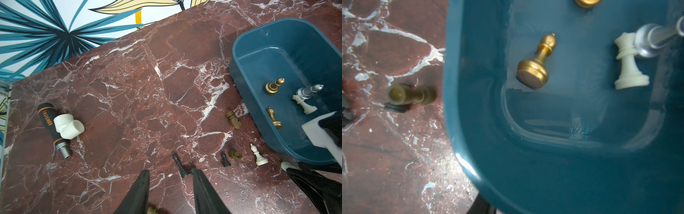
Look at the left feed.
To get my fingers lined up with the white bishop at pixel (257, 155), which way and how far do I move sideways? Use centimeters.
That's 17.1 centimeters right.
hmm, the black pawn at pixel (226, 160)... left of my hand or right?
It's right for the black pawn at pixel (226, 160).
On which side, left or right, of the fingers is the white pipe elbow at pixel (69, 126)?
Left, I think.
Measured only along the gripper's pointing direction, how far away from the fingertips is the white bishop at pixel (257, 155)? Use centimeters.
About 10.5 centimeters along the axis.
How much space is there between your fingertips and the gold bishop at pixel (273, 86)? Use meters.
I'd put it at 0.290 meters.
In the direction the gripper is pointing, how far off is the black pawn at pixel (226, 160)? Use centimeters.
Still 10.6 centimeters.
